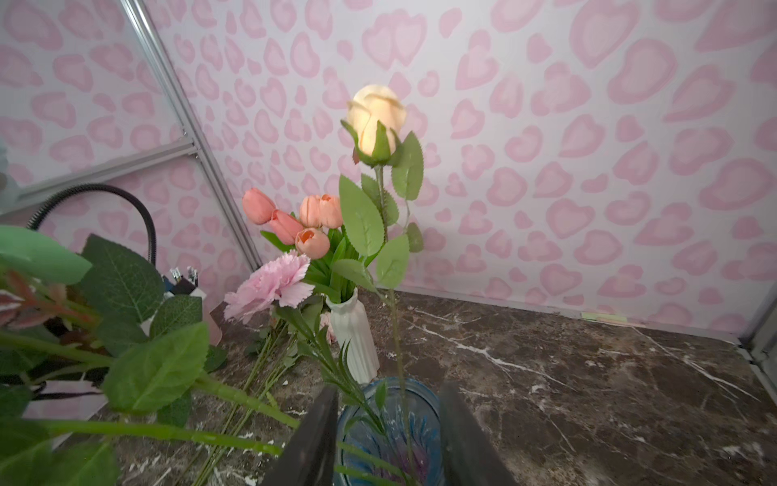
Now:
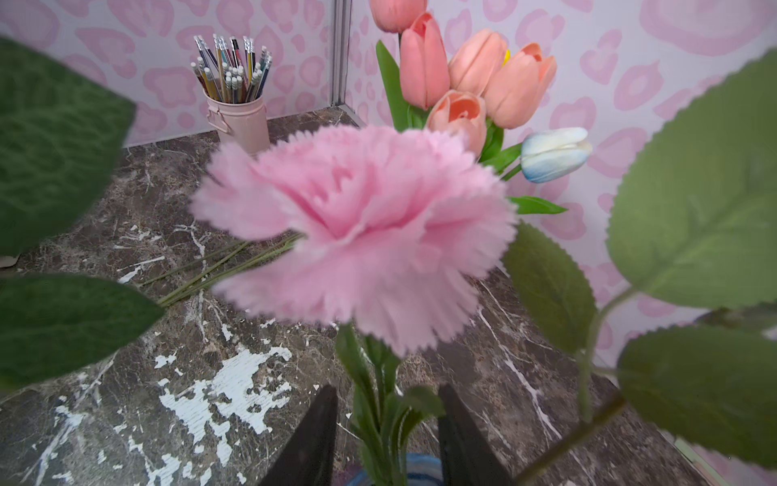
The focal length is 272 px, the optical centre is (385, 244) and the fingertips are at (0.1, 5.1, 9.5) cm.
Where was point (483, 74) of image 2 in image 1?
[316, 214]
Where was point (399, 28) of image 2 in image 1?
[266, 221]
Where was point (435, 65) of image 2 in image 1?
[289, 224]
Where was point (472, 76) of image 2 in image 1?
[311, 217]
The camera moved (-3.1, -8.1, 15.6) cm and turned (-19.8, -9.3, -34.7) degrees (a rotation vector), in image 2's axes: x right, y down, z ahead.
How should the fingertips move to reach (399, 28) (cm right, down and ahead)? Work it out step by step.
Same point in image 1: (266, 221)
Lens distortion: small, but non-square pixels can throw off triangulation
Depth by eye ~ 17.4 cm
Right of the camera ~ 0.9 cm
Down from the camera ~ -12.9 cm
From the fingertips = (right, down, depth) - fingertips = (0.9, -12.9, 17.4) - (0.1, 5.1, 9.5) = (0.8, -18.0, 7.9) cm
If I closed now, would that point be between the fingertips? no
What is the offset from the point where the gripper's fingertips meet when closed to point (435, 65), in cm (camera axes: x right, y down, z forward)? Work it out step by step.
Same point in image 1: (289, 224)
Lens distortion: small
Without the rotation = (289, 224) rotated by (19.8, 9.3, 34.7) degrees = (385, 87)
Shift in x = 385 - 435 = -50 px
Pixels from centre = 385 - 385 = 0 px
Depth = (focal length * move right - pixels from centre * move ahead) / shift = (272 * (-3.1) - 0 * 15.6) / (-50) = (-843.2 - 0) / (-50) = -843.2 / (-50) = 16.9 cm
Right of the camera ~ 3.1 cm
Down from the camera ~ -10.4 cm
From the fingertips = (right, down, depth) - fingertips = (3.1, -10.4, 16.9) - (0.1, 5.1, 9.5) = (3.0, -15.5, 7.4) cm
If I closed now, would that point be between the fingertips? no
